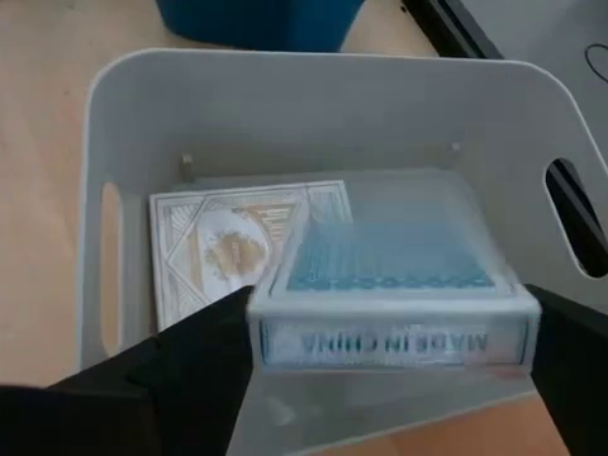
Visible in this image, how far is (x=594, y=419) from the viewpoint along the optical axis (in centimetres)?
7.1

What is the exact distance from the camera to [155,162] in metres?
0.19

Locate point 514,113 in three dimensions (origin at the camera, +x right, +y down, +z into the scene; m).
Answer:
(0.102, -0.056, 0.190)

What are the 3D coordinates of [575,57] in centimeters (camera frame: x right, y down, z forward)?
(116.2, -73.1, 164.9)

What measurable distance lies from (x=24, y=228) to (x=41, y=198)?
0.63 inches

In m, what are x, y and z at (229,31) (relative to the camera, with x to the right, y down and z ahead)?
(-0.043, -0.115, 0.247)

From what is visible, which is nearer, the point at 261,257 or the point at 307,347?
the point at 307,347

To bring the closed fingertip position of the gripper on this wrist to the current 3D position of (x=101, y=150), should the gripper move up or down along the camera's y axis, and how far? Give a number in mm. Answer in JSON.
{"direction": "up", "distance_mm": 45}

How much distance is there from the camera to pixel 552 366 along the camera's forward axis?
0.08 meters

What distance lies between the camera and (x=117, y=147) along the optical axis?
15.6cm

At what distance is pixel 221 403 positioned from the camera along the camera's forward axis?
83 mm

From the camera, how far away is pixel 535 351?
88 mm

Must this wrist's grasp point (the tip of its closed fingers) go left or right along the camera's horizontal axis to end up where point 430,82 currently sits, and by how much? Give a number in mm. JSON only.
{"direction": "right", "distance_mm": 34}

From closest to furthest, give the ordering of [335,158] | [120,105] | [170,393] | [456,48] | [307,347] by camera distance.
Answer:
[170,393], [307,347], [120,105], [335,158], [456,48]

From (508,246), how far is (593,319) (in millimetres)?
149

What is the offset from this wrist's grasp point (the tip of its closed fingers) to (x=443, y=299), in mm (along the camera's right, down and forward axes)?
(11, -3, -15)

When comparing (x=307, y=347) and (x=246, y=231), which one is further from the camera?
(x=246, y=231)

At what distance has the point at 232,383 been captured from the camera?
88 mm

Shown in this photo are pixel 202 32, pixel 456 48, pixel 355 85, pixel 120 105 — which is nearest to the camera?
pixel 120 105

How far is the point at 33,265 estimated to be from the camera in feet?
0.63

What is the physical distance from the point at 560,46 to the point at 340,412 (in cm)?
202.8

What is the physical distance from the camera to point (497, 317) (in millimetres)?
89

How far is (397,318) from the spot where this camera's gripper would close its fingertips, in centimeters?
1.5

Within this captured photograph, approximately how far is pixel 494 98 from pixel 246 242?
0.14 m

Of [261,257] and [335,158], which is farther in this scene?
[335,158]

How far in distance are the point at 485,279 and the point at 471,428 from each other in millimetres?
126

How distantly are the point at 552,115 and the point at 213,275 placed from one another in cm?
16.8
